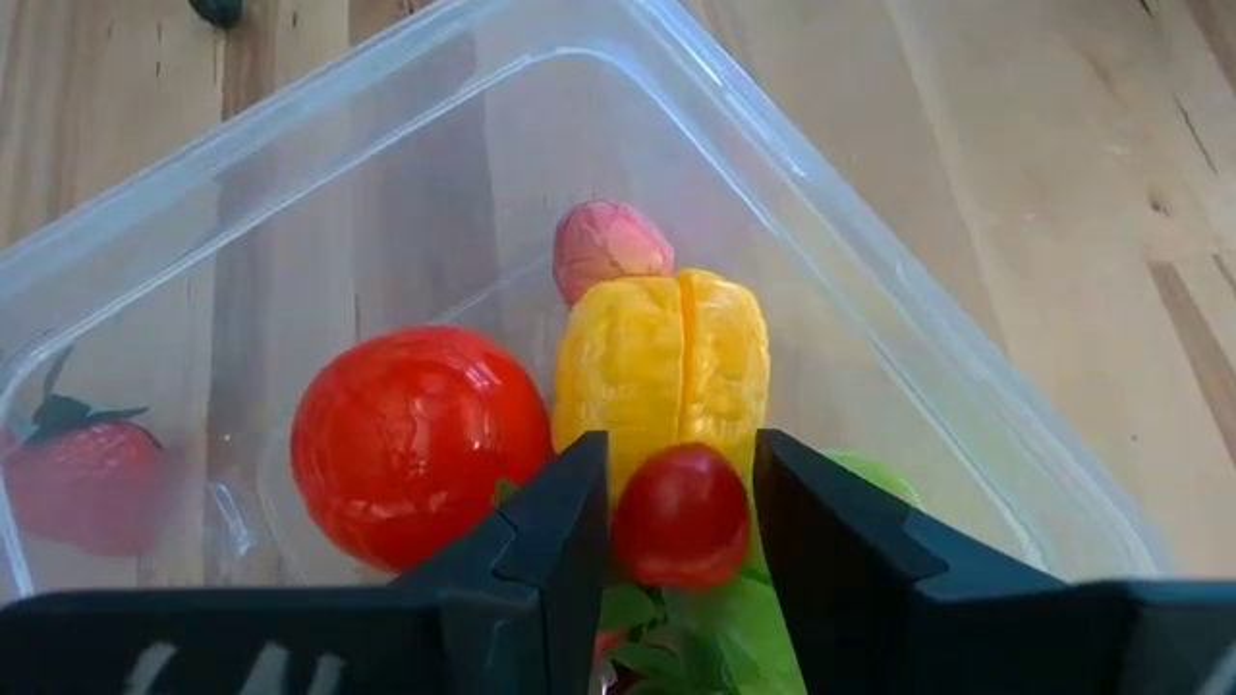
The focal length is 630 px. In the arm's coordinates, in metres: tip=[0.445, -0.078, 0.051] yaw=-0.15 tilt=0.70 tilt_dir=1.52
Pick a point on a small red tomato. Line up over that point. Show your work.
Small red tomato: pixel (680, 528)
Spot straight below the gripper: (688, 457)
Error right in the picture ≈ -0.001 m
Error up in the picture ≈ -0.012 m
Picture right, in the arm's axes = (cos(yaw), sin(yaw)) = (cos(-0.15), sin(-0.15)) = (0.989, -0.149)
Picture up, in the arm's axes = (-sin(yaw), cos(yaw)) = (0.149, 0.989)
Move = error right * picture right + error up * picture up = -0.001 * (0.989, -0.149) + (-0.012) * (0.149, 0.989) = (-0.003, -0.012) m
New position = tip + move = (0.445, -0.078) + (-0.003, -0.012) = (0.442, -0.090) m
Distance to move = sqrt((-0.003)^2 + (-0.012)^2) = 0.012 m
Already lined up (within 0.02 m)? 0.012 < 0.02, so yes
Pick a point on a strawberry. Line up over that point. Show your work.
Strawberry: pixel (84, 470)
Spot straight below the gripper: (688, 457)
Error right in the picture ≈ -0.168 m
Error up in the picture ≈ 0.007 m (measured parallel to the ground, though from here the point appears below the landing spot)
Picture right, in the arm's axes = (cos(yaw), sin(yaw)) = (cos(-0.15), sin(-0.15)) = (0.989, -0.149)
Picture up, in the arm's axes = (-sin(yaw), cos(yaw)) = (0.149, 0.989)
Move = error right * picture right + error up * picture up = -0.168 * (0.989, -0.149) + 0.007 * (0.149, 0.989) = (-0.165, 0.032) m
New position = tip + move = (0.445, -0.078) + (-0.165, 0.032) = (0.280, -0.046) m
Distance to move = sqrt((-0.165)^2 + 0.032^2) = 0.168 m
Already lined up (within 0.02 m)? 0.168 >= 0.02, so no
